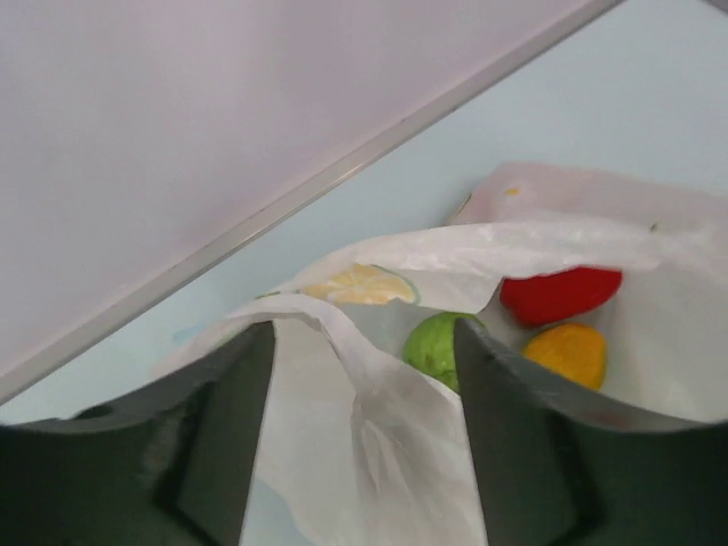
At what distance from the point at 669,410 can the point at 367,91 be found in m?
0.400

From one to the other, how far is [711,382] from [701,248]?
5.11 inches

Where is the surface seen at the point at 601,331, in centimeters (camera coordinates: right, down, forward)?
(21.0, 5.5, 40.0)

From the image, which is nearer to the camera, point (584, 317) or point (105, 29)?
point (105, 29)

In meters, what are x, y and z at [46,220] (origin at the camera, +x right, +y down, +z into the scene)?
(-0.243, -0.038, 0.337)

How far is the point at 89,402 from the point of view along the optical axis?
416 mm

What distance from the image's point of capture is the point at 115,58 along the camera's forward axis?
0.928ft

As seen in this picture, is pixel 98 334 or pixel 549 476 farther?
pixel 98 334

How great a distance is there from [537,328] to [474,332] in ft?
0.992

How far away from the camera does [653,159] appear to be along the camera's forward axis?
473mm

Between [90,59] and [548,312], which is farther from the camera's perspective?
[548,312]

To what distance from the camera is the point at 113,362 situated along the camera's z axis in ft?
1.407

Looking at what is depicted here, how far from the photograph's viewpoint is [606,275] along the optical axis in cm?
36.6

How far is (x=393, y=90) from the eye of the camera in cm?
47.7

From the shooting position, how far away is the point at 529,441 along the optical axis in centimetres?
8.3

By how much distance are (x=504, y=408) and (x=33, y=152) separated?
0.336 m

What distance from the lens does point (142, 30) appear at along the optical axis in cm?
28.1
